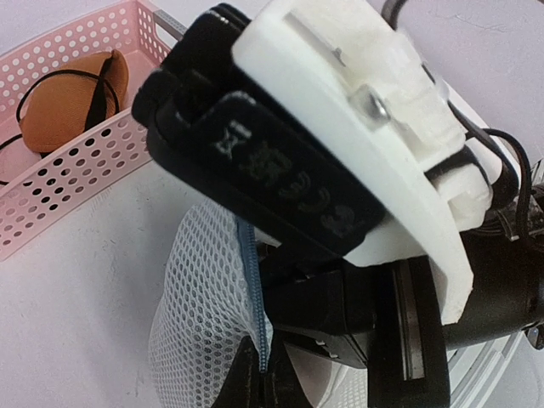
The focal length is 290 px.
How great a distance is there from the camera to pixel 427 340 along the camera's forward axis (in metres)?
0.066

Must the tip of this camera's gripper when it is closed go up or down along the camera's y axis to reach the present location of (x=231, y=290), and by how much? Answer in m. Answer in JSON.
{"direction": "up", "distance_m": 0.020}

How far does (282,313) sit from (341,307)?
0.024 m

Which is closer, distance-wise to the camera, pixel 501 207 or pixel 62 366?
pixel 501 207

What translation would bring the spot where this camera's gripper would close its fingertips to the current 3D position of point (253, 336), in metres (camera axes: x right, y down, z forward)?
(-0.002, -0.011, -0.011)

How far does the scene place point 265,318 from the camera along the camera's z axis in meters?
0.082

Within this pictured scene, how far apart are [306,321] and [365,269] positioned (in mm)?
27

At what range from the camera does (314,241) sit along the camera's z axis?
56mm

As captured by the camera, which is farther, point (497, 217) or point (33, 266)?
point (33, 266)

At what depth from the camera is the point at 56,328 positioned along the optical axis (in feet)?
0.609

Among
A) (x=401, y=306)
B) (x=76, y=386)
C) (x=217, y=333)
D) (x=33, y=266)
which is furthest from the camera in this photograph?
(x=33, y=266)

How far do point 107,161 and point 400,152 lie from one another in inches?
9.43

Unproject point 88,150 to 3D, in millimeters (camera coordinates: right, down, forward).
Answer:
(-137, -39, 196)

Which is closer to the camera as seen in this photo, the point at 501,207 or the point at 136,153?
the point at 501,207

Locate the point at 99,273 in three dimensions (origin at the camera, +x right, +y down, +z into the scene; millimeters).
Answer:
(-141, 63, 215)

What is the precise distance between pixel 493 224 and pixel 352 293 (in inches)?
2.28

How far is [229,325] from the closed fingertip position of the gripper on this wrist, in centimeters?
1.9

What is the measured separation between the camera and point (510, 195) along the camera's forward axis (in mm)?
81

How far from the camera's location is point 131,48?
338mm

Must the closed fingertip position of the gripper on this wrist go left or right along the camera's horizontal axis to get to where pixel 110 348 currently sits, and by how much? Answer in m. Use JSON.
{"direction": "left", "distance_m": 0.122}

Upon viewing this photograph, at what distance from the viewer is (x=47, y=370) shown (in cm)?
16.7

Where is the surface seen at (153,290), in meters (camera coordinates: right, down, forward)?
(-0.091, 0.074, 0.218)

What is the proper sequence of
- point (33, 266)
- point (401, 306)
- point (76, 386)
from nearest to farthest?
point (401, 306) → point (76, 386) → point (33, 266)

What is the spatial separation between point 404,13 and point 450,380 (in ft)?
2.045

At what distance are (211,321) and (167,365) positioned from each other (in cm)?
5.6

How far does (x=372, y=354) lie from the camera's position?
8.1 centimetres

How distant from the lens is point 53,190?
0.197 m
